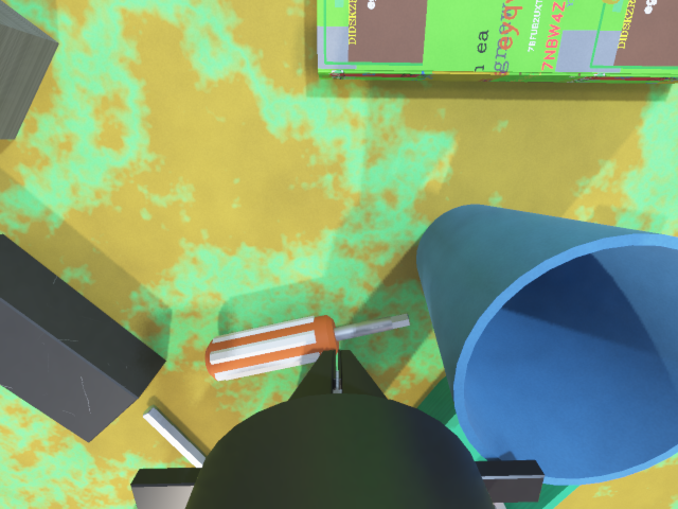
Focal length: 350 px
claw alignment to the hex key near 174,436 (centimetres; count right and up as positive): (-10.9, -9.1)
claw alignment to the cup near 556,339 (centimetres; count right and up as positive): (10.1, 1.2)
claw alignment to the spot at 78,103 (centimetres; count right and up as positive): (-12.7, 11.5)
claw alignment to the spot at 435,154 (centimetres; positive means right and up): (5.3, 9.1)
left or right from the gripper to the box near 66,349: left
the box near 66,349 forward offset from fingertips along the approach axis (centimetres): 1.1
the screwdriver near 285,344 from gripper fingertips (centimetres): 3.6
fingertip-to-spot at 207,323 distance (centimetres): 9.2
